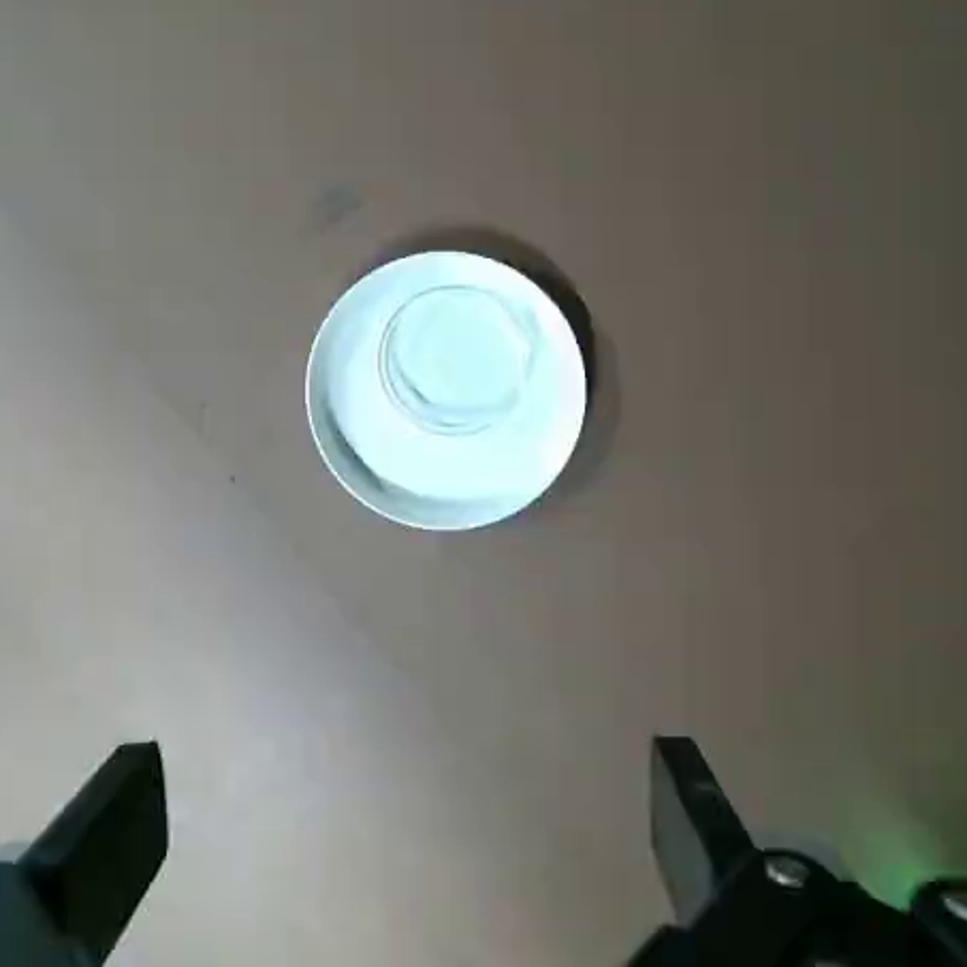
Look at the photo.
Does the white plate located at (x=445, y=374) have a width larger than 4 in?
Yep
Tell me the distance from the viewpoint to the white plate located at (x=445, y=374). Roughly is fine.
In camera coordinates, the white plate located at (x=445, y=374) has a depth of 22 in.
